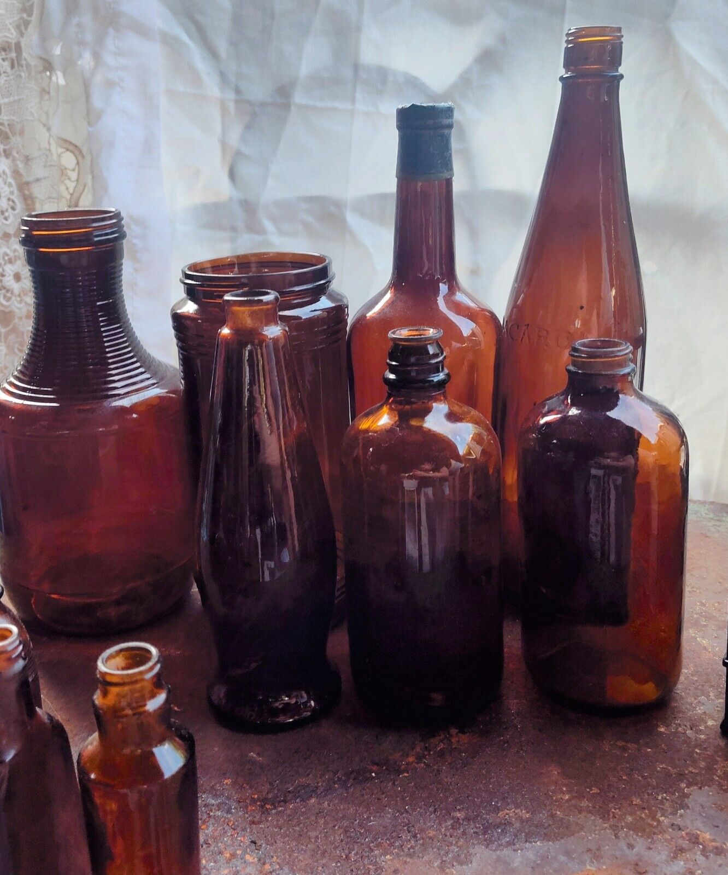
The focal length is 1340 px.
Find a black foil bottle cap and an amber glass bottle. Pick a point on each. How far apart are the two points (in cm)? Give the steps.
Black foil bottle cap: pixel (425, 141), depth: about 66.6 cm
Amber glass bottle: pixel (570, 255), depth: about 72.4 cm
Offset across the image: about 9.4 cm
Depth offset = 72.4 - 66.6 = 5.8 cm
Total distance = sqrt(offset across the image^2 + depth offset^2) = sqrt(9.4^2 + 5.8^2) = 11.0 cm
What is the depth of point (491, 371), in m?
0.728
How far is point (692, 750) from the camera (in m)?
0.618
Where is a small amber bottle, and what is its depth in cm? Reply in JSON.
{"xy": [263, 532], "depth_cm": 62.0}
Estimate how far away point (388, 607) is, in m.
0.644
